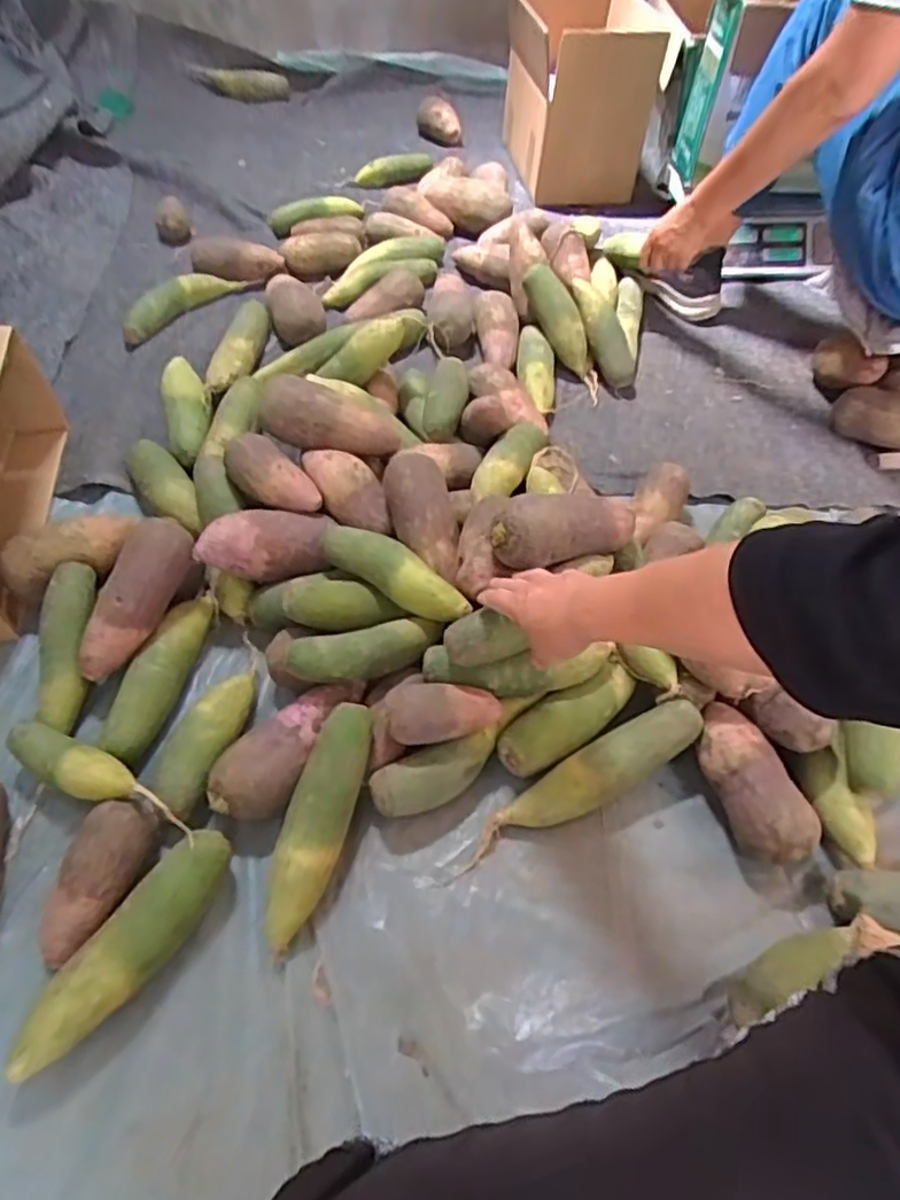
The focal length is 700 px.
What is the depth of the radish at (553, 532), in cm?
71.0
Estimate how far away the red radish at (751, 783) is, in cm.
69.1
